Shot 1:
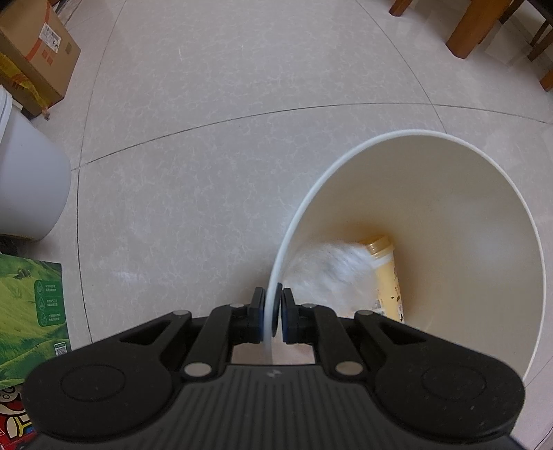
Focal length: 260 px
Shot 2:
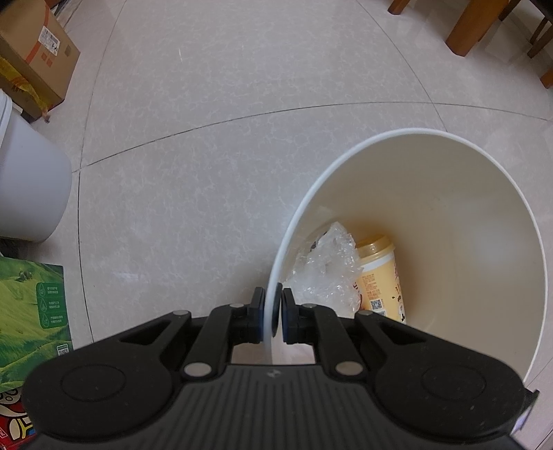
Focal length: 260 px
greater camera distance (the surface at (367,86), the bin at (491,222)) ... the surface at (367,86)
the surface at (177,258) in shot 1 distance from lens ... 371 millimeters
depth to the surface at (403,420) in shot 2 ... 37 millimeters
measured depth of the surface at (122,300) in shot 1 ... 354 millimeters
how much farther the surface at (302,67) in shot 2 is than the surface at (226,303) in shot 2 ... 83 millimeters
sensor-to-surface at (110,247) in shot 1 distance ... 369 millimeters
